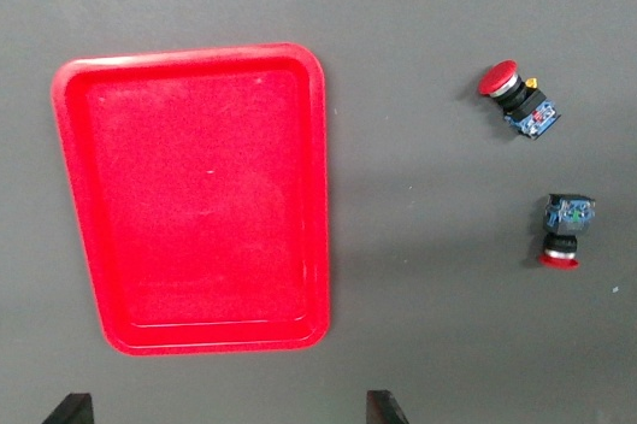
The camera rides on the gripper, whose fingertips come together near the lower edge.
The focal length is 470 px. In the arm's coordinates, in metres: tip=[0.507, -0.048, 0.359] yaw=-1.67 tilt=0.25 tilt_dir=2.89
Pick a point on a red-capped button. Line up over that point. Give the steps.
Red-capped button: at (496, 77)
Going straight down, the gripper lands at: (264, 192)
Error right in the image ≈ 0.225 m
Error up in the image ≈ 0.115 m
Image right, in the arm's axes = (cos(yaw), sin(yaw)) = (cos(-1.67), sin(-1.67)) = (-0.099, -0.995)
Image up, in the arm's axes = (-sin(yaw), cos(yaw)) = (0.995, -0.099)
Move = error right × image right + error up × image up = 0.225 × (-0.099, -0.995) + 0.115 × (0.995, -0.099) = (0.092, -0.235) m
New position = tip + move = (0.507, -0.048) + (0.092, -0.235) = (0.599, -0.283) m
Distance to move = √(0.092² + (-0.235)²) = 0.252 m
Already lined up (within 0.02 m)? 0.252 ≥ 0.02, so no
